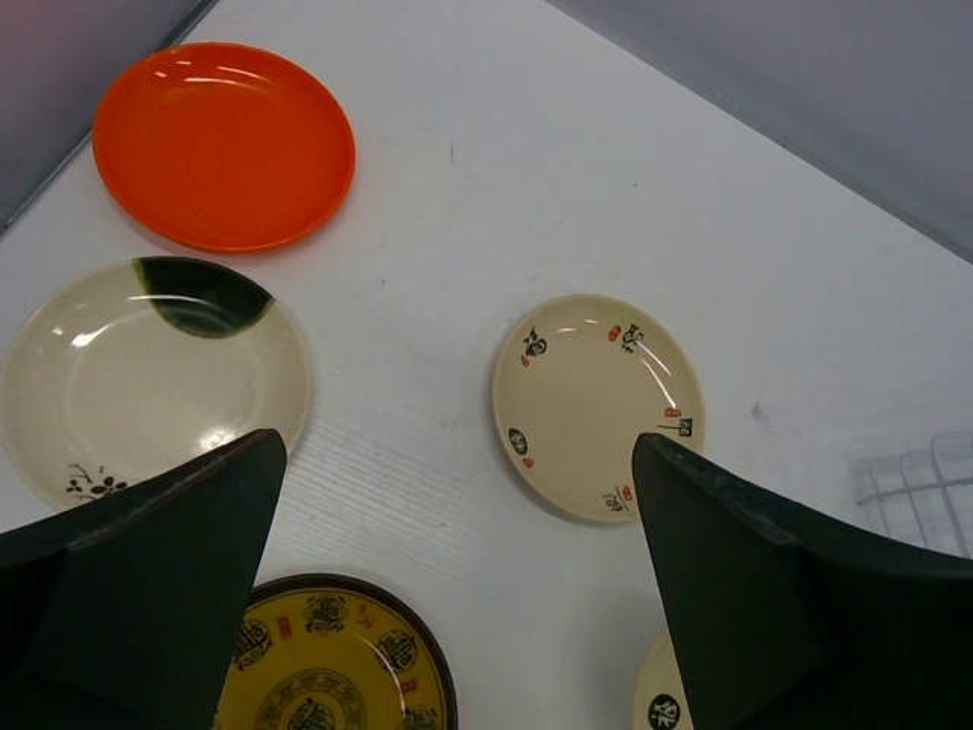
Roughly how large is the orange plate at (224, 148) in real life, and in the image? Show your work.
Real span ≈ 15.1 cm
Edge pixels: (93, 147), (353, 147)
Span in pixels = 353 − 93 = 260 px
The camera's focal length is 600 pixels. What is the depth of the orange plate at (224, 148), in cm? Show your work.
Depth = focal length × real span / span in pixels = 600 × 15.1 / 260 = 34.8 cm
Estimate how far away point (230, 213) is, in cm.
36.2
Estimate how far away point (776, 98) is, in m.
0.53
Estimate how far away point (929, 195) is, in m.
0.55
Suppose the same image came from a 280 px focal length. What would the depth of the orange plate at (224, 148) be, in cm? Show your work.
Depth = focal length × real span / span in pixels = 280 × 15.1 / 260 = 16.3 cm
